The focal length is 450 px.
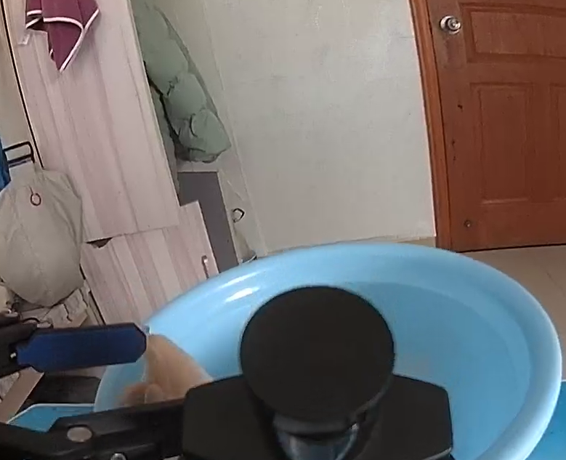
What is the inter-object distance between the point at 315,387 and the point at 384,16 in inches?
62.10

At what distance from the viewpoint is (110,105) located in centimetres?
88.0

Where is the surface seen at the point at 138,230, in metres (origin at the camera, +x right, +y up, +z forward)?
(-0.331, 0.009, 0.996)

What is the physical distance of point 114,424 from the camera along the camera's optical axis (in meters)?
0.107

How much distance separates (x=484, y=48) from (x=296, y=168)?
81.7cm

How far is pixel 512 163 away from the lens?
59.37 inches

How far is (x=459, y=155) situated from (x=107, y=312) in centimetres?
127.7

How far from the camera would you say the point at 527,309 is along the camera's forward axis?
0.218 metres

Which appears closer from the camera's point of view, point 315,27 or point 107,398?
point 107,398

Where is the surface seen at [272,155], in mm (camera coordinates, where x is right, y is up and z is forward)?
(-39, 276, 1636)

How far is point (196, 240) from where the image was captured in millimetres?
1127

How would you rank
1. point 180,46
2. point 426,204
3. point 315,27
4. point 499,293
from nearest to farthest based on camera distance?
point 499,293 → point 180,46 → point 315,27 → point 426,204

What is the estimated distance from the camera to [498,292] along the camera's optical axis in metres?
0.246

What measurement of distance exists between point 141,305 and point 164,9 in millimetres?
1055

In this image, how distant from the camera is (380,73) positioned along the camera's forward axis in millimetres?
1474

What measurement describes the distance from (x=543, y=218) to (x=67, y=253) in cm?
163.4

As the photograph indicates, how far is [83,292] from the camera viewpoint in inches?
40.77

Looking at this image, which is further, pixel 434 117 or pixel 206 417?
pixel 434 117

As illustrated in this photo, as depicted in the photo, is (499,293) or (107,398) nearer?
(107,398)

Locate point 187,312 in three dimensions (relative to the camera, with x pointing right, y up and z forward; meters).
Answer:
(-0.067, -0.056, 0.306)

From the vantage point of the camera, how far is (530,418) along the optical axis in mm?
143

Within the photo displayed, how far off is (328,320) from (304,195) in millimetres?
1614

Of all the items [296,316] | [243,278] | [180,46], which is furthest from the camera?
[180,46]
